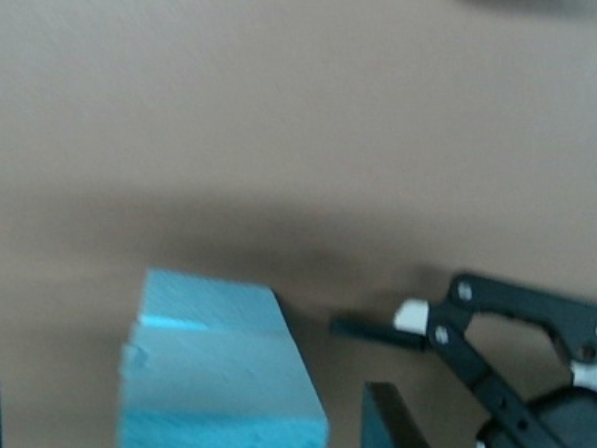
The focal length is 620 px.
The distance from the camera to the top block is 17 cm.
